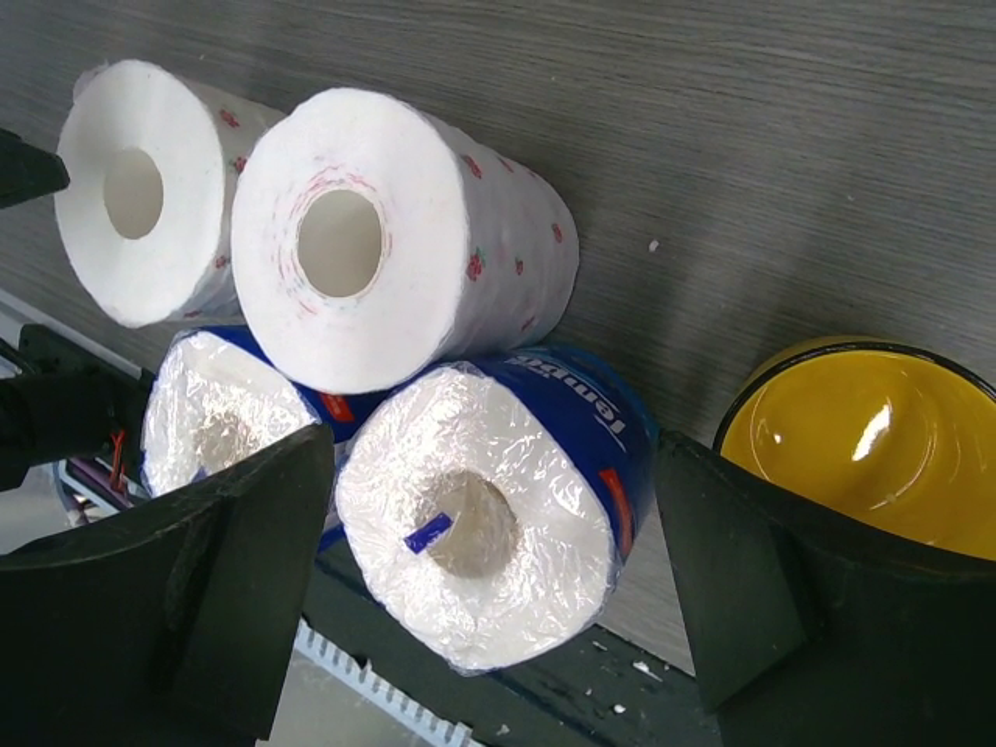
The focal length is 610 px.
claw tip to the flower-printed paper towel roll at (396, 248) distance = 3.5 inches
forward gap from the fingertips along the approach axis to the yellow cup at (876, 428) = 2.4 inches
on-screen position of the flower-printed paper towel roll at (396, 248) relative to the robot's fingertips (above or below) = above
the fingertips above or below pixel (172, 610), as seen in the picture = above
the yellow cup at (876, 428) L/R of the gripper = right
